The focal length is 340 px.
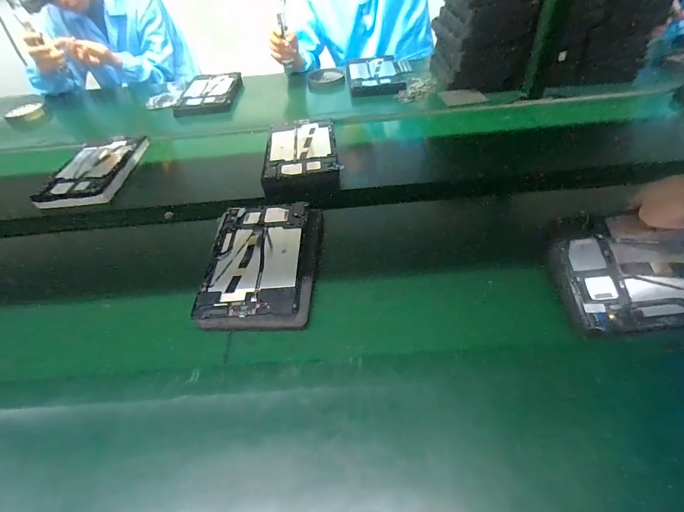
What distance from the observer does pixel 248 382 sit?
1.318 ft

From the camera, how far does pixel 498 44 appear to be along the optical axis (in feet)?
2.697

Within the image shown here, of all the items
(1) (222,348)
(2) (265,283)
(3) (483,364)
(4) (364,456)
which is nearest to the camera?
(4) (364,456)

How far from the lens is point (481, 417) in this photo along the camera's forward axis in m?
0.356

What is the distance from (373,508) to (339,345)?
0.557ft

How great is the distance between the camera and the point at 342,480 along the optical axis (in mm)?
331

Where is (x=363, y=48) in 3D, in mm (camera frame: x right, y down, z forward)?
(74, -714, 1166)

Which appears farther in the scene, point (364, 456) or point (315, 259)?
point (315, 259)

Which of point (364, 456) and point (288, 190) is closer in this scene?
point (364, 456)

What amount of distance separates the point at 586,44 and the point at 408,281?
2.682 ft

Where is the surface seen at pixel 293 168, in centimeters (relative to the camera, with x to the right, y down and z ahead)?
(-9.8, -17.7, 68.8)

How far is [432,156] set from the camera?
36.74 inches

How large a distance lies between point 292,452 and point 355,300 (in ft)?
0.683

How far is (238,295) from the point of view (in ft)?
1.600

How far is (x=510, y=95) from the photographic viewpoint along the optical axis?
87.0 centimetres

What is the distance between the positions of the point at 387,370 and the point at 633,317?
0.295 m

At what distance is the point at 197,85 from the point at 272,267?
0.808 metres

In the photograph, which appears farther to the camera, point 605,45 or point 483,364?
point 605,45

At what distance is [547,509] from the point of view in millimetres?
308

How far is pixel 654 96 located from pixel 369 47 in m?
0.812

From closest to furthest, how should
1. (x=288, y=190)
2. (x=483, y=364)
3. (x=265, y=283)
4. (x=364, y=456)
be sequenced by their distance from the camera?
(x=364, y=456)
(x=483, y=364)
(x=265, y=283)
(x=288, y=190)

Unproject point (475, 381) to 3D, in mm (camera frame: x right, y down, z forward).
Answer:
(150, 142, 381)

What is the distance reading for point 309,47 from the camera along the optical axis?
116.6cm
